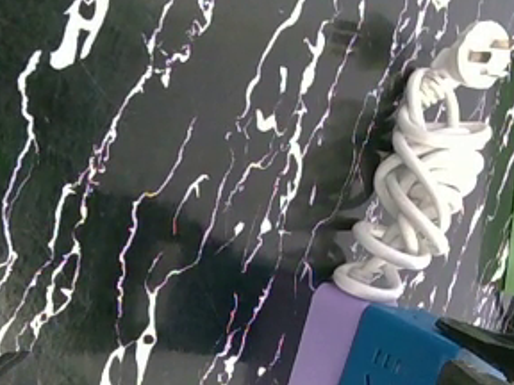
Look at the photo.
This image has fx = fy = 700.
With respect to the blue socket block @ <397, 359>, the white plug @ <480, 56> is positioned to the right in the frame.
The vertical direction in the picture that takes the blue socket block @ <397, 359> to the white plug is up.
